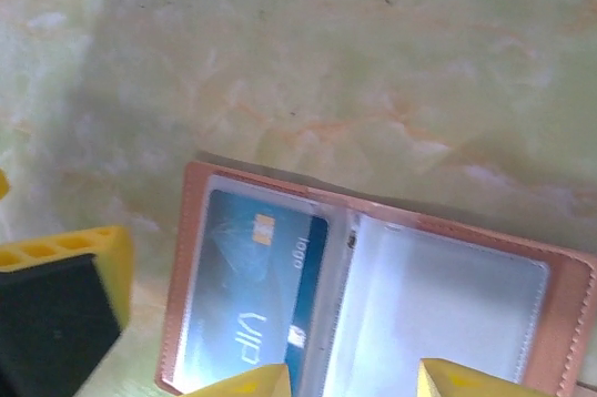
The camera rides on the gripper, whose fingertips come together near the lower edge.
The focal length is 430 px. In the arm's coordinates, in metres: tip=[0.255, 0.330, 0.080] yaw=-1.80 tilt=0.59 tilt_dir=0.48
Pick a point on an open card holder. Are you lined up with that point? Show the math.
Open card holder: pixel (442, 312)
Spot straight below the gripper: (424, 317)
Error right in the picture ~ 0.006 m
Error up in the picture ~ 0.002 m
Picture right, in the arm's axes = (cos(yaw), sin(yaw)) = (cos(-1.80), sin(-1.80)) = (-0.227, -0.974)
Picture up, in the arm's axes = (-sin(yaw), cos(yaw)) = (0.974, -0.227)
Move = error right * picture right + error up * picture up = 0.006 * (-0.227, -0.974) + 0.002 * (0.974, -0.227) = (0.001, -0.006) m
New position = tip + move = (0.255, 0.330) + (0.001, -0.006) = (0.256, 0.324) m
Length of the move = sqrt(0.001**2 + (-0.006)**2) = 0.006 m
Lined up (within 0.02 m)? 0.006 < 0.02, so yes
